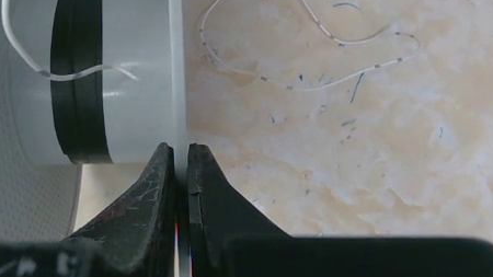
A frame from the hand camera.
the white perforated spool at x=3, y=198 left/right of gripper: Left
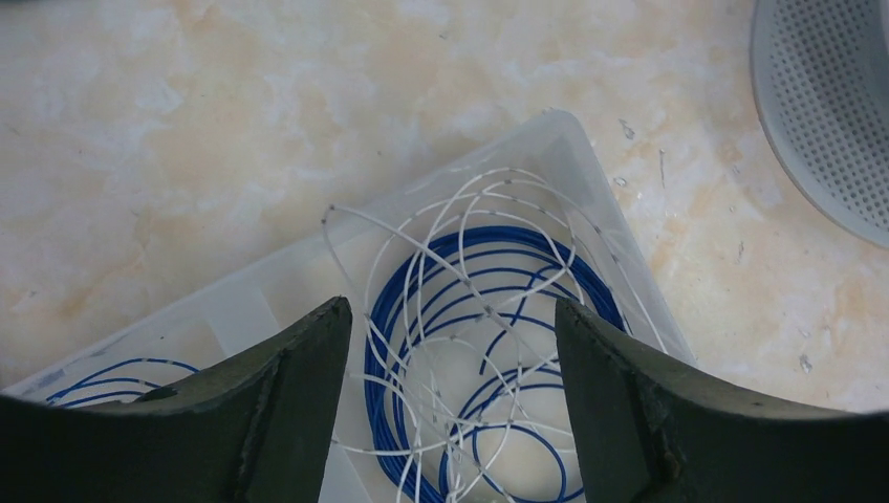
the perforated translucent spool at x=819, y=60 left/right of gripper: Right
